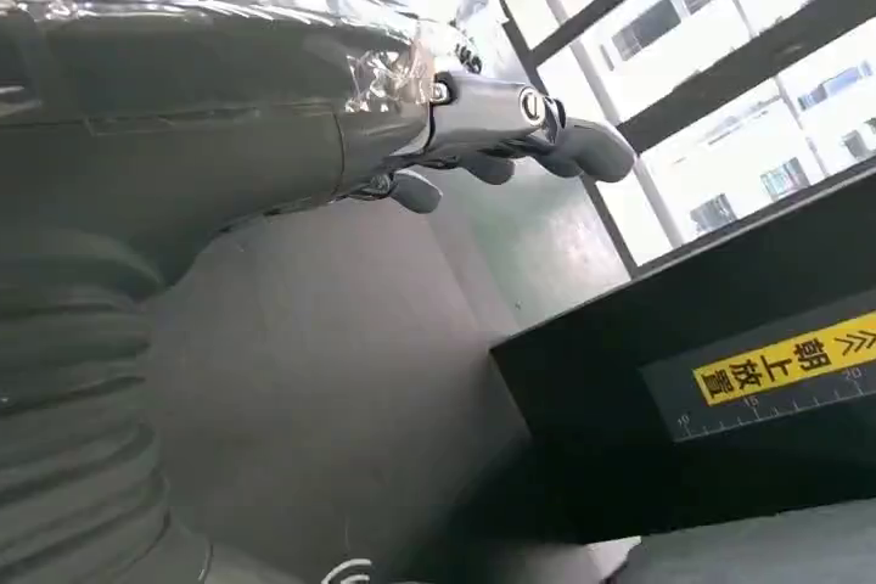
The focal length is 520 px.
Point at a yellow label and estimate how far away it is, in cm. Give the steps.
Position in the image: (855, 341)
Endpoints: (790, 338), (802, 380)
Size in pixels = sqrt((802 - 790)^2 + (380 - 338)^2) = 44 px
Real size: about 2.2 cm
Distance = focal length * real size / size in pixels = 520 * 2.2 / 44 = 26.0 cm
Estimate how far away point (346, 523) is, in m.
0.220
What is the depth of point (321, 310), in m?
0.258
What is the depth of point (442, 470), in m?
0.273
